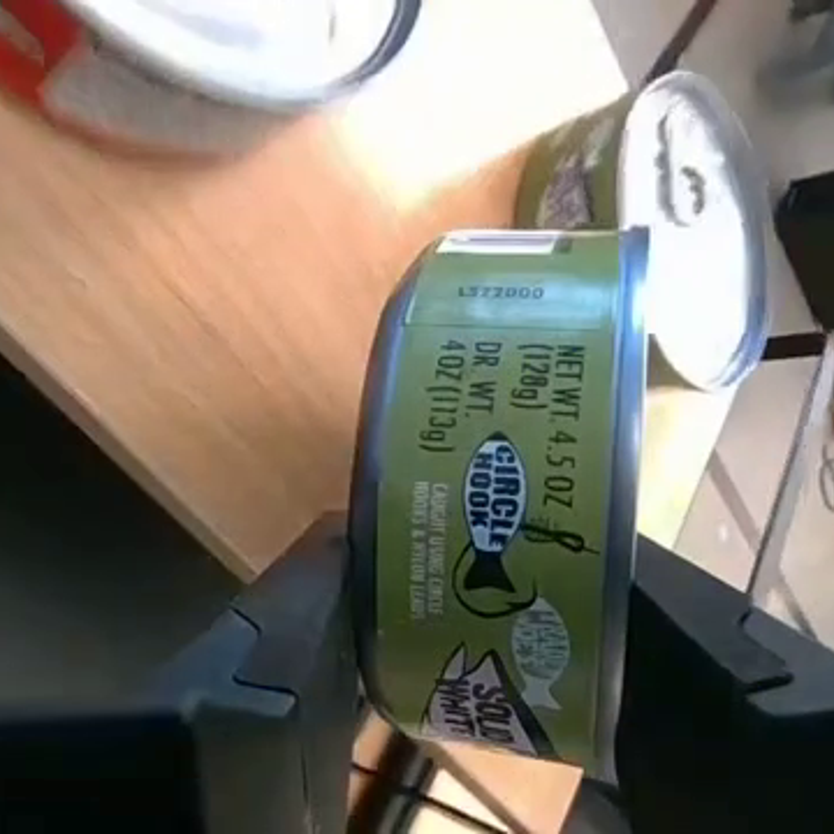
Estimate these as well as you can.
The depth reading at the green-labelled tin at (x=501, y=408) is 84 mm.
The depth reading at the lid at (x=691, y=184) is 208 mm.
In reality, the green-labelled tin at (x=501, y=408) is 32 mm wide.
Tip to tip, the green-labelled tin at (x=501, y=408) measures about 64 mm.
